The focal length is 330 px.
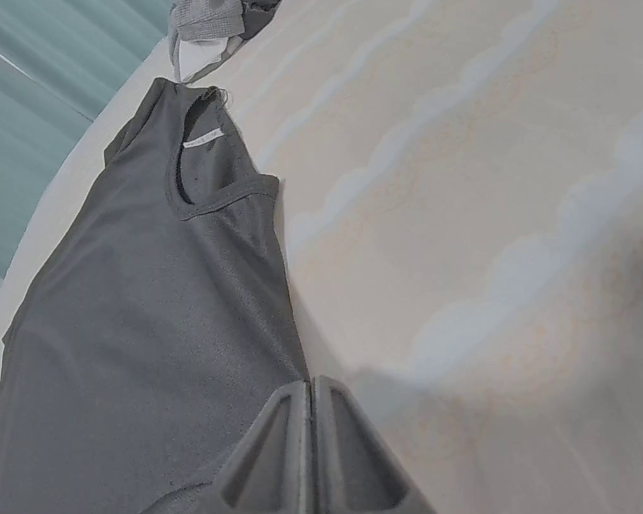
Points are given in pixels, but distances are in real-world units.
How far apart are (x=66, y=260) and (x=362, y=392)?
16.57 inches

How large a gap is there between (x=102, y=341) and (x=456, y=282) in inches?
9.47

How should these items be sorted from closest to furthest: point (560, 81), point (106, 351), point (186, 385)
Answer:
point (560, 81)
point (186, 385)
point (106, 351)

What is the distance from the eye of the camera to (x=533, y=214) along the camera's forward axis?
0.092m

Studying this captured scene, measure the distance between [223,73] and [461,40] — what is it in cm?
27.5

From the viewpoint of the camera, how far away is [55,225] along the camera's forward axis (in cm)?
59.3

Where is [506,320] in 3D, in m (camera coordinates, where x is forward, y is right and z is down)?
(0.087, 0.052, 0.019)

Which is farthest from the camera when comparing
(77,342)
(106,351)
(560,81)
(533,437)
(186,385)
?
(77,342)

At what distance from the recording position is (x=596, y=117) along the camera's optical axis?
0.285 ft

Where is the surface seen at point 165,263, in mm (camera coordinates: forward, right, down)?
(199, -100, 6)

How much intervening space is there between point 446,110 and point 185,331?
0.531 ft

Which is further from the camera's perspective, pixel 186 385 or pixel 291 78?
pixel 291 78

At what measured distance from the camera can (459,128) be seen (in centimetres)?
12.0

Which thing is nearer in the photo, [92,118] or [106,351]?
[106,351]

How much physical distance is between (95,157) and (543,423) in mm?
819

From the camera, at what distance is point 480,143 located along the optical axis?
4.40 inches

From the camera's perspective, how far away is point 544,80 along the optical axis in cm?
10.3

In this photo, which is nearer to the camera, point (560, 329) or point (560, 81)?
point (560, 329)

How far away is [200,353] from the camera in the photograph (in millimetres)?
148

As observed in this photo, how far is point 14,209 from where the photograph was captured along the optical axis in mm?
1562

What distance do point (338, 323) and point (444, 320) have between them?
0.126 feet

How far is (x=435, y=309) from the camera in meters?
0.100

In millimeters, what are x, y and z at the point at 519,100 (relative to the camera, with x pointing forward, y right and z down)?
(107, 77, -58)
